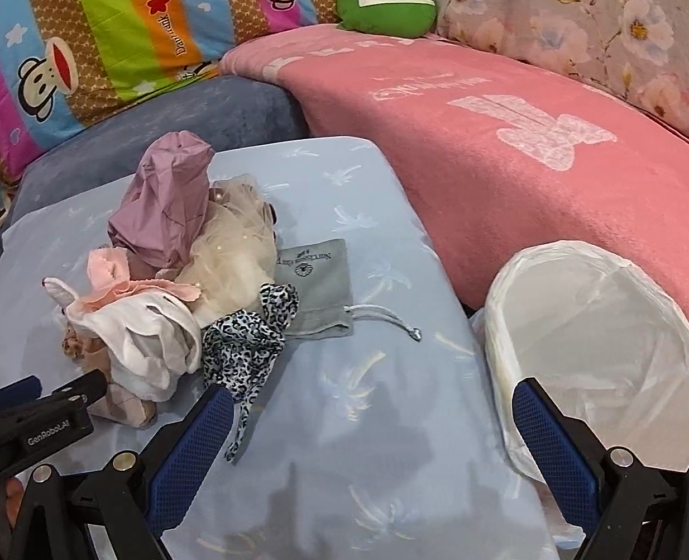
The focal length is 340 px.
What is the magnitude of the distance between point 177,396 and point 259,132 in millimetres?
649

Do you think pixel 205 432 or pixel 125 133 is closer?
pixel 205 432

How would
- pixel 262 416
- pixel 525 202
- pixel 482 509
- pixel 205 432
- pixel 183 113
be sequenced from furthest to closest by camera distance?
pixel 183 113
pixel 525 202
pixel 262 416
pixel 482 509
pixel 205 432

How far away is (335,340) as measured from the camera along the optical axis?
247 millimetres

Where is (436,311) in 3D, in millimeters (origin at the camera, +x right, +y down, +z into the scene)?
(70, 24, 260)

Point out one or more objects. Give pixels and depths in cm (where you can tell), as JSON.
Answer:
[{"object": "ribbon", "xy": [250, 341], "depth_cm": 21.6}, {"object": "grey drawstring pouch", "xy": [317, 274], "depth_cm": 28.3}, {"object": "blue-grey cushion", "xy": [178, 123], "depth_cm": 63.4}, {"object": "green plush", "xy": [384, 0], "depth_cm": 88.8}, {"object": "pink blanket", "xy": [569, 168], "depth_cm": 33.7}, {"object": "striped cartoon pillow", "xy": [94, 17]}]

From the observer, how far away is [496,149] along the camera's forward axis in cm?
36.4

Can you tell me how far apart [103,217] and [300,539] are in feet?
1.46

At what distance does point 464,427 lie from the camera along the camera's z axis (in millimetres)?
195

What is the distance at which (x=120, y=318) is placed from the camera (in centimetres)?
17.4

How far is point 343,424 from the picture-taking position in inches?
8.01

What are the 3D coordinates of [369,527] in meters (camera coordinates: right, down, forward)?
(0.011, 0.139, 0.158)

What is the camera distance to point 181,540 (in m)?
0.15

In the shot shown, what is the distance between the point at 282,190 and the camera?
0.38m

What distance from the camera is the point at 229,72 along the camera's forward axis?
0.87 meters

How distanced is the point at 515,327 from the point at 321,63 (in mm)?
648

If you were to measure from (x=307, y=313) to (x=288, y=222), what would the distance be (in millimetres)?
125

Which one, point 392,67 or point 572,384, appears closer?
point 572,384
